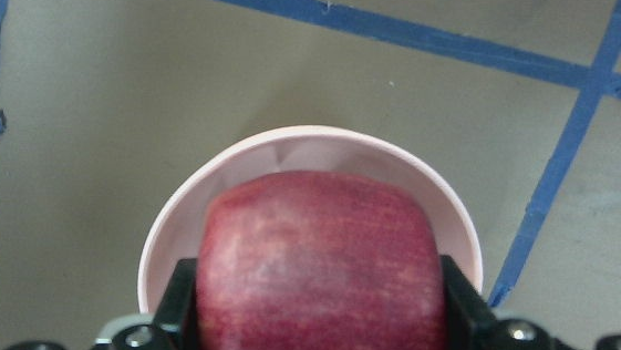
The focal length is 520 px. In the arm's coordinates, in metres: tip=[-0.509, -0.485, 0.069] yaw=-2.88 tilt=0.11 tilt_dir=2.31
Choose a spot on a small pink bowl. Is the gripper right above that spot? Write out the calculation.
Small pink bowl: at (355, 151)
Going straight down, the gripper lands at: (313, 284)
Offset right in the picture ≈ 0.023 m
Offset up in the picture ≈ 0.025 m
Picture right, in the arm's axes = (cos(yaw), sin(yaw)) = (cos(-2.88), sin(-2.88)) = (-0.966, -0.259)
Picture up, in the arm's axes = (-sin(yaw), cos(yaw)) = (0.259, -0.966)
Move = offset right * picture right + offset up * picture up = 0.023 * (-0.966, -0.259) + 0.025 * (0.259, -0.966) = (-0.016, -0.030) m
New position = tip + move = (-0.509, -0.485) + (-0.016, -0.030) = (-0.525, -0.515) m
Length of the move = sqrt((-0.016)^2 + (-0.030)^2) = 0.034 m
Lined up (within 0.02 m)? 0.034 >= 0.02, so no
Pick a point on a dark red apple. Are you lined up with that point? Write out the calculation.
Dark red apple: at (318, 278)
Going straight down, the gripper lands at: (313, 284)
Offset right in the picture ≈ -0.002 m
Offset up in the picture ≈ 0.019 m
Picture right, in the arm's axes = (cos(yaw), sin(yaw)) = (cos(-2.88), sin(-2.88)) = (-0.966, -0.259)
Picture up, in the arm's axes = (-sin(yaw), cos(yaw)) = (0.259, -0.966)
Move = offset right * picture right + offset up * picture up = -0.002 * (-0.966, -0.259) + 0.019 * (0.259, -0.966) = (0.007, -0.018) m
New position = tip + move = (-0.509, -0.485) + (0.007, -0.018) = (-0.502, -0.503) m
Length of the move = sqrt(0.007^2 + (-0.018)^2) = 0.019 m
Lined up (within 0.02 m)? 0.019 < 0.02, so yes
